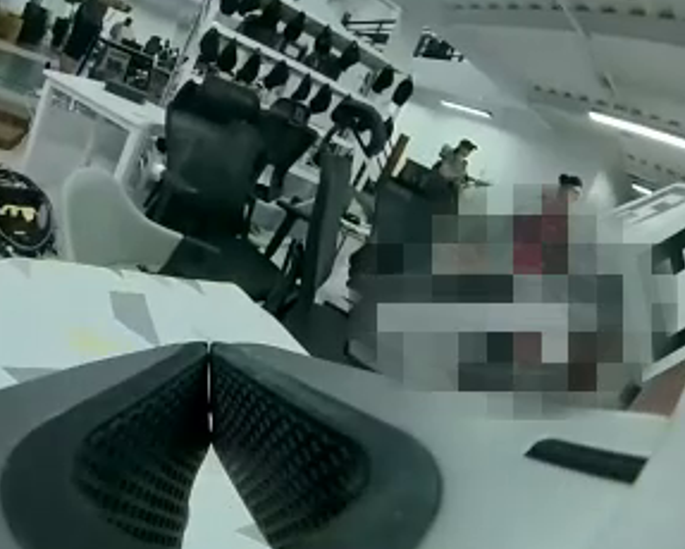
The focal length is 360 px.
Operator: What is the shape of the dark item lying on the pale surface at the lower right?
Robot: It is an elongated, roughly rectangular strip.
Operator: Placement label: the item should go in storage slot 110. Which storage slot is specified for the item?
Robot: The item should go in storage slot 110.
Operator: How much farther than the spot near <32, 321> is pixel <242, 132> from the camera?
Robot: 1.3 m
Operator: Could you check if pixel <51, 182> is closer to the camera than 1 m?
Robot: no
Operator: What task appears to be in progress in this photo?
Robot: No specific task is evident, as the gripper appears to be positioned near a pale surface without holding anything.
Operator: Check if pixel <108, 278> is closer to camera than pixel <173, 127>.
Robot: yes
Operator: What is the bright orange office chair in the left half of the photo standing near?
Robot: The office chair is black rather than bright orange, and it stands near a white desk.
